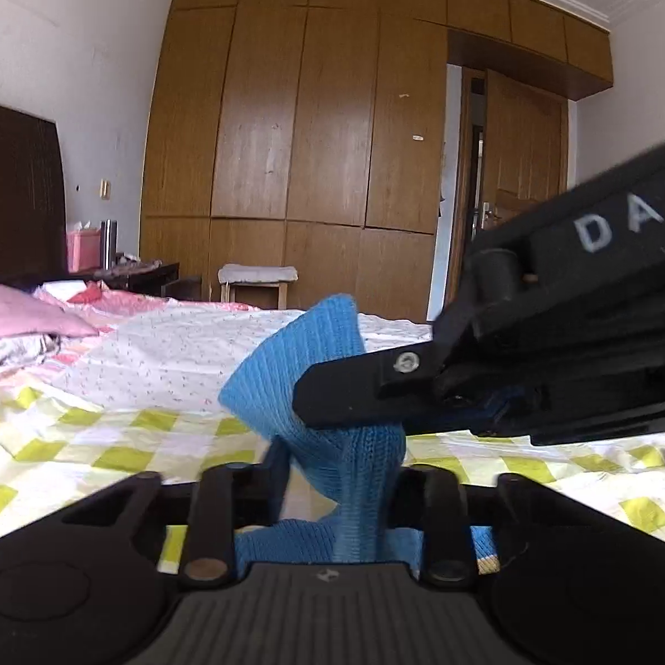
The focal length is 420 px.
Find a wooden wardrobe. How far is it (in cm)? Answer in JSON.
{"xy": [296, 130], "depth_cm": 204.2}
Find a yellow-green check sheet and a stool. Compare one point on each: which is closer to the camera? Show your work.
Yellow-green check sheet: pixel (45, 437), depth ≈ 40.8 cm
Stool: pixel (257, 281), depth ≈ 193.5 cm
Comparison: 40.8 < 193.5
Closer: yellow-green check sheet
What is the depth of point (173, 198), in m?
2.13
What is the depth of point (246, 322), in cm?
106.3
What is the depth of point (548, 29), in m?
1.84
